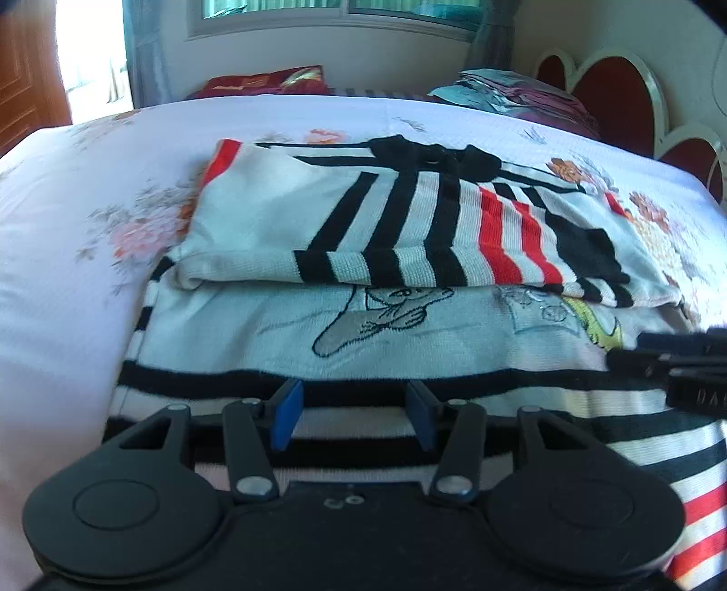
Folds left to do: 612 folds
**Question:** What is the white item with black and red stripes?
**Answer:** It is a piece of clothing that looks like a knitted top.

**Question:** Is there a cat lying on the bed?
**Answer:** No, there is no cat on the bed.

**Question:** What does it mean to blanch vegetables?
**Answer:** Boil briefly, then cool in ice water.

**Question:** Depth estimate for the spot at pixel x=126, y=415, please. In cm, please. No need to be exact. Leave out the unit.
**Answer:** 14

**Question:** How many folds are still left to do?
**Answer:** There are 612 folds left to do.

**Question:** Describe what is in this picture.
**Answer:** A partly folded striped garment lies on a bed with a floral sheet, with black gripper parts in the foreground and a window behind.

